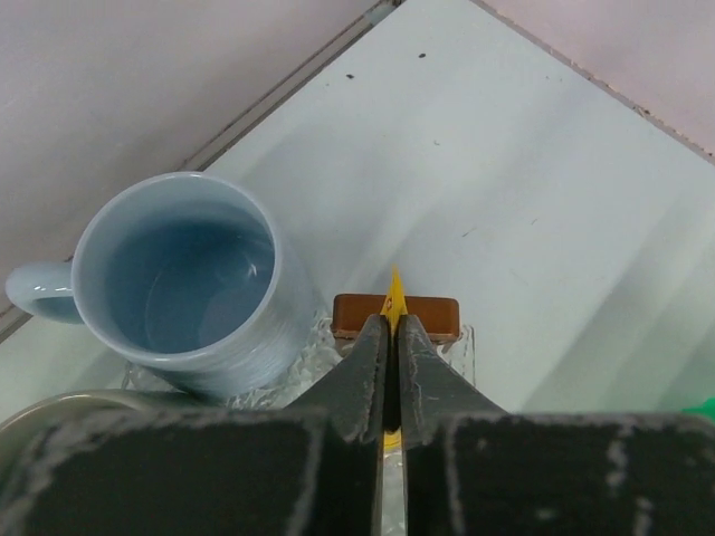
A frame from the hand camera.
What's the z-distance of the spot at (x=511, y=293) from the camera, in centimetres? Approx. 30.7 centimetres
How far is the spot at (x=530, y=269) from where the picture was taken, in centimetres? Approx. 31.3 centimetres
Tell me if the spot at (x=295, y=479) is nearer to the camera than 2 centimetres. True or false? False
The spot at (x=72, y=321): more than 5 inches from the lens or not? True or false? True
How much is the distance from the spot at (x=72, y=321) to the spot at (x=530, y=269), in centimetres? Approx. 27.0 centimetres
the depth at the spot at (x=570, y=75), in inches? Approx. 14.6 inches
